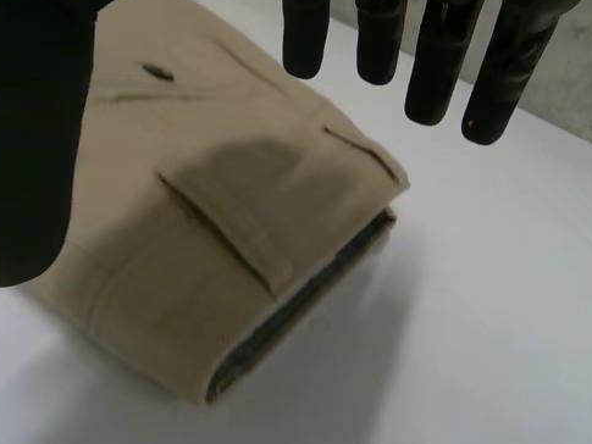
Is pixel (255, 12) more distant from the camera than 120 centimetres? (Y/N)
N
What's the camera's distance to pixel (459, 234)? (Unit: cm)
42.7 centimetres
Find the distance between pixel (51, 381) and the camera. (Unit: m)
0.256 metres
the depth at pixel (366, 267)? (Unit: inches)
14.7 inches
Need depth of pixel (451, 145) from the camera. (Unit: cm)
52.2 centimetres
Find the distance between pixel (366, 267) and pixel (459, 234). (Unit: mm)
108 millimetres
